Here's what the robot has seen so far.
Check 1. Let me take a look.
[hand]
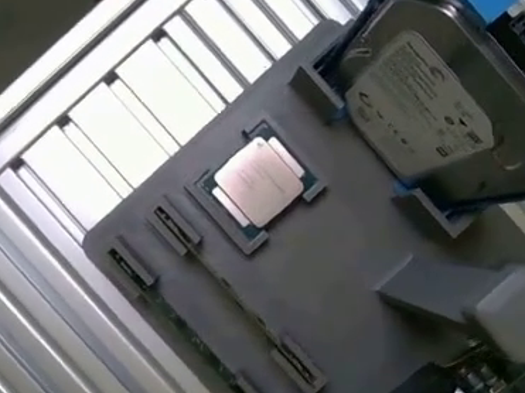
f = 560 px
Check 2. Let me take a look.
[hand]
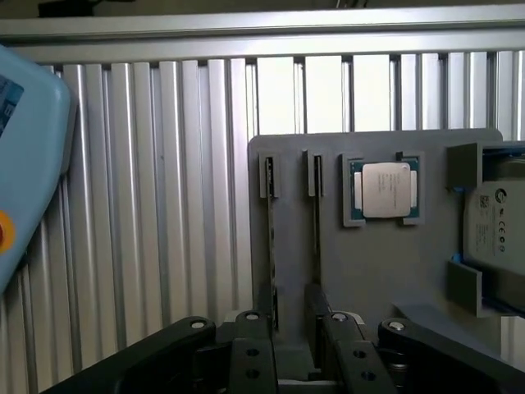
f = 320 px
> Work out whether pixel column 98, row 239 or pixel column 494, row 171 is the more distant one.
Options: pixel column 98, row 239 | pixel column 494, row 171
pixel column 98, row 239
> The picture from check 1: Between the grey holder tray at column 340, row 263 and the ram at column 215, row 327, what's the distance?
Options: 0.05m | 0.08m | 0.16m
0.08m
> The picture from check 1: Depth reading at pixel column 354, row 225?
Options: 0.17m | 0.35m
0.35m
